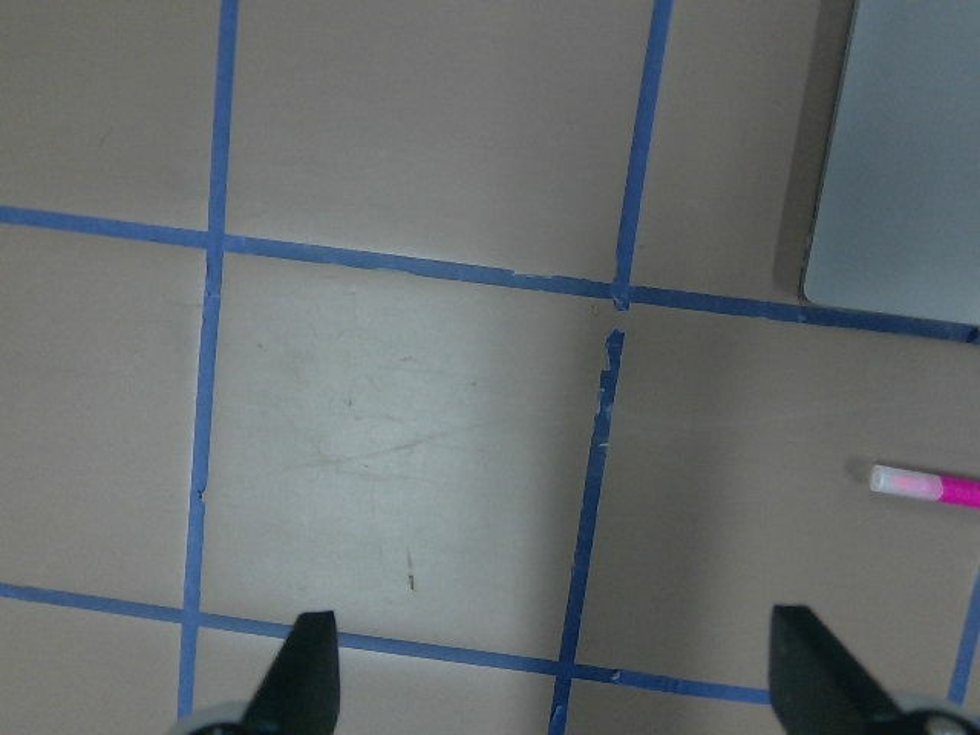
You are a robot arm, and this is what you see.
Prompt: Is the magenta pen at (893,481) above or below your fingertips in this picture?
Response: above

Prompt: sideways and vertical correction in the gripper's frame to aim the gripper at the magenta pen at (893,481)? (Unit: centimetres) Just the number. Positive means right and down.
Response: [+22.2, +3.5]

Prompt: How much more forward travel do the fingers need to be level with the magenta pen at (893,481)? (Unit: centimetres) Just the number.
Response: 25.2

